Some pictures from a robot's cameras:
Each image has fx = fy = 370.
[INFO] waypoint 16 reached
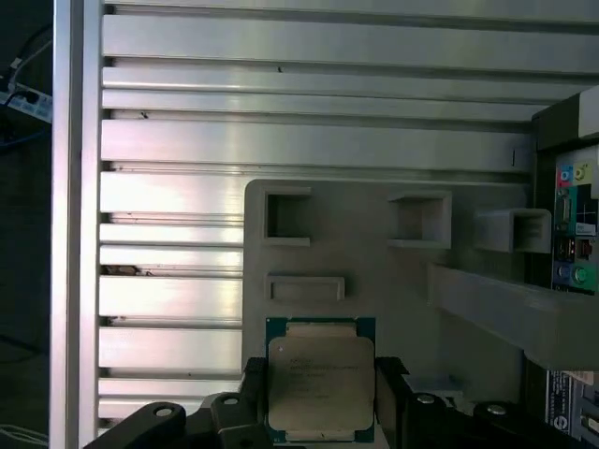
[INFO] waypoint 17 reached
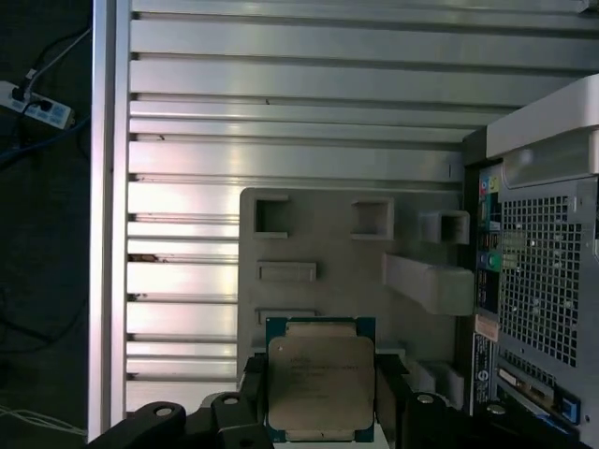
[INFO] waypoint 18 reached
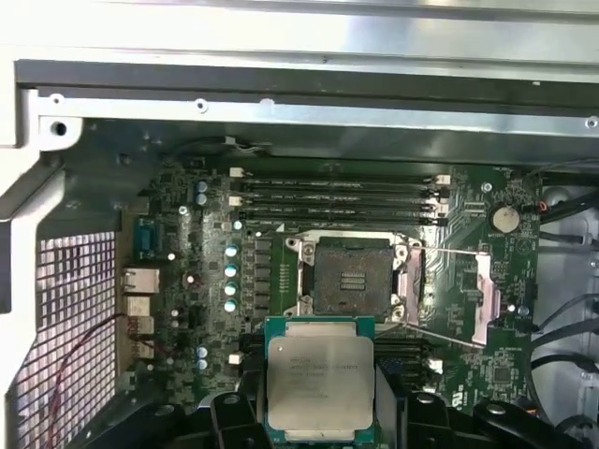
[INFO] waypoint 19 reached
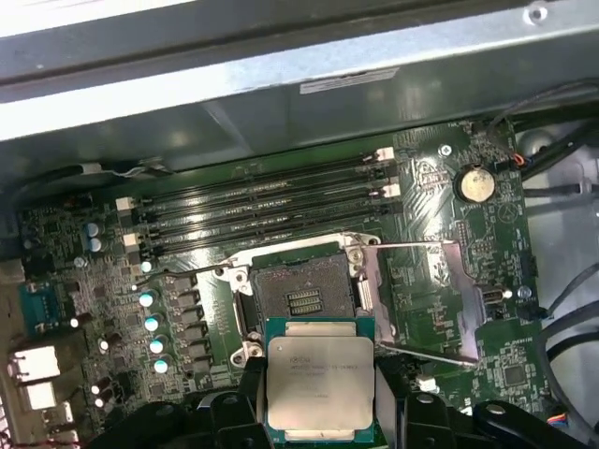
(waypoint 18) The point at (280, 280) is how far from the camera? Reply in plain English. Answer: The point at (280, 280) appears at a camera distance of 28.5 cm.
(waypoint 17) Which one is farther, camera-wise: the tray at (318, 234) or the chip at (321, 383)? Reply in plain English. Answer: Of the tray at (318, 234) and the chip at (321, 383), the camera is farther from the tray.
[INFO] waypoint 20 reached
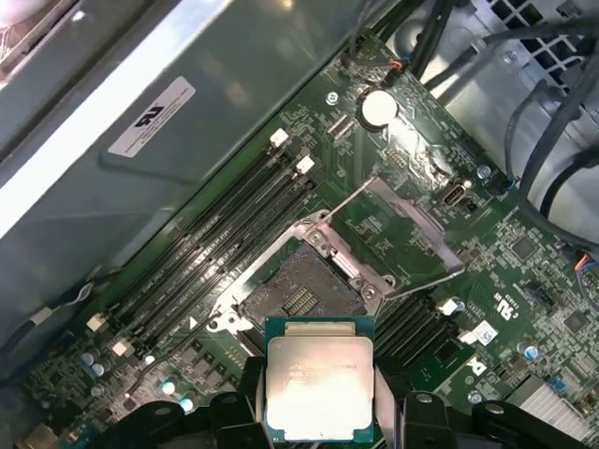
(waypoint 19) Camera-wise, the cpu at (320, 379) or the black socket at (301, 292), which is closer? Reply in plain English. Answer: Between the cpu at (320, 379) and the black socket at (301, 292), the one closer to the camera is the cpu.
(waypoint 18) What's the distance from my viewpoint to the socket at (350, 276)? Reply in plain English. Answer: Along the camera's viewing axis, the socket at (350, 276) is 28.2 cm out.
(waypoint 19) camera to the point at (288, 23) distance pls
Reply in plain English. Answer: Along the camera's viewing axis, the point at (288, 23) is 7.1 cm out.
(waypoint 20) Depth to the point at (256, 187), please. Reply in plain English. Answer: The point at (256, 187) appears at a camera distance of 21.8 cm.
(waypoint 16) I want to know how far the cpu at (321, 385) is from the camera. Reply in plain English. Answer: By my estimate, the cpu at (321, 385) is 14.8 cm from the camera.
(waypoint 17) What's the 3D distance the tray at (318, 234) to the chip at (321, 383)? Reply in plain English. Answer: Between the tray at (318, 234) and the chip at (321, 383), the distance is 22.1 cm.
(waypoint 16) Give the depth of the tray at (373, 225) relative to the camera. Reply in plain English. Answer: The estimated depth of the tray at (373, 225) from the camera is 27.9 cm.
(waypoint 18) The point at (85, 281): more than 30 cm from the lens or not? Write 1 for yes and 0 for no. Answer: 0
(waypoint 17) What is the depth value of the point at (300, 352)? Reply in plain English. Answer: Along the camera's viewing axis, the point at (300, 352) is 14.8 cm out.
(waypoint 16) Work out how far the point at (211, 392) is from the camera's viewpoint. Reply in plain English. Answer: The range from the camera to the point at (211, 392) is 28.3 cm.
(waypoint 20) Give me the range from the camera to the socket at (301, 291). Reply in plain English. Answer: Relative to the camera, the socket at (301, 291) sits at a depth of 22.6 cm.
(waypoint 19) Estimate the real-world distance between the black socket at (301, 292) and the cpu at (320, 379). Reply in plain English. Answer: The distance of the black socket at (301, 292) from the cpu at (320, 379) is about 8.1 cm.
